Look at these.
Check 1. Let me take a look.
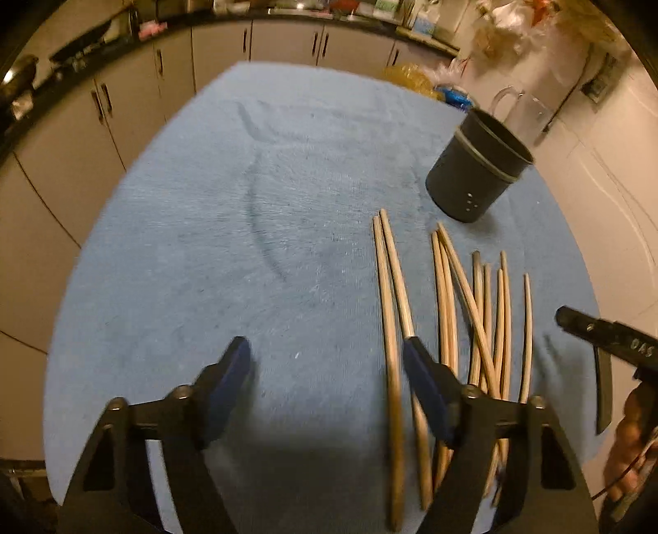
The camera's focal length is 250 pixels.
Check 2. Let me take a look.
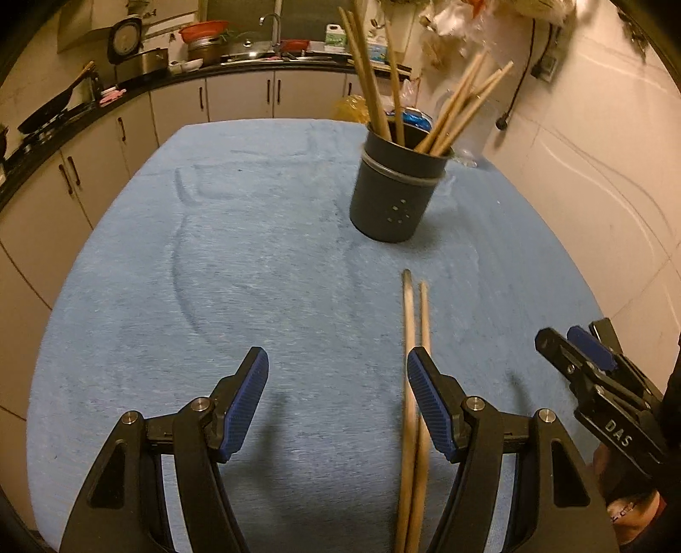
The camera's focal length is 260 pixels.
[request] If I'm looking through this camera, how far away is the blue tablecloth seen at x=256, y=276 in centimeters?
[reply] 20.6 centimetres
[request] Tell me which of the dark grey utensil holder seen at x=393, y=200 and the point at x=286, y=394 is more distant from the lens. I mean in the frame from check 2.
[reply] The dark grey utensil holder seen at x=393, y=200
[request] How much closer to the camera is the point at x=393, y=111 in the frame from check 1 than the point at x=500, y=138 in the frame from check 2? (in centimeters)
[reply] 26.1 centimetres
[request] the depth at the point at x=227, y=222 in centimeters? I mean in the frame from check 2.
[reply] 24.1 centimetres
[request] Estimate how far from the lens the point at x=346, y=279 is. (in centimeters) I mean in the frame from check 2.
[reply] 21.7 centimetres
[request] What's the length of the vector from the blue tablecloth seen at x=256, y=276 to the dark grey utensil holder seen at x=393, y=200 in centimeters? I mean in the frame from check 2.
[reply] 13.3 centimetres
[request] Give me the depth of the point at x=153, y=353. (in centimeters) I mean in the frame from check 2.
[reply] 14.9 centimetres
